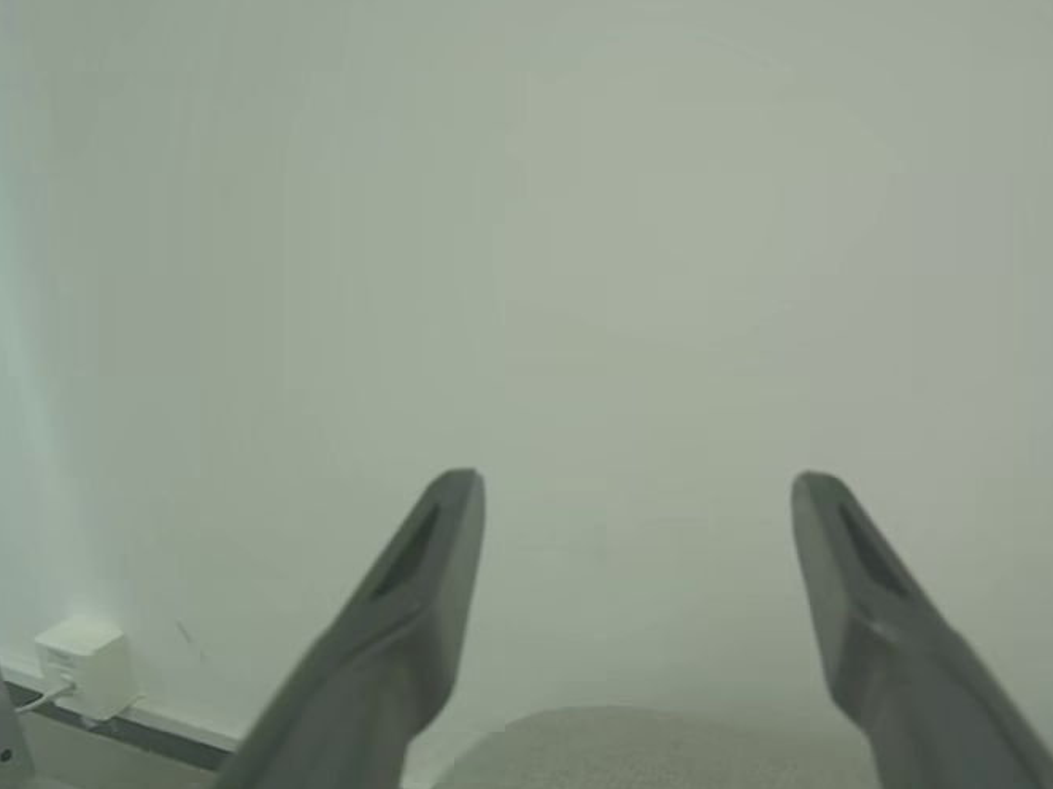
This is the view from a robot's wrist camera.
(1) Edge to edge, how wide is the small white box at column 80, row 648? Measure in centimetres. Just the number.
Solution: 9.1
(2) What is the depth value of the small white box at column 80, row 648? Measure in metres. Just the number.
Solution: 0.795
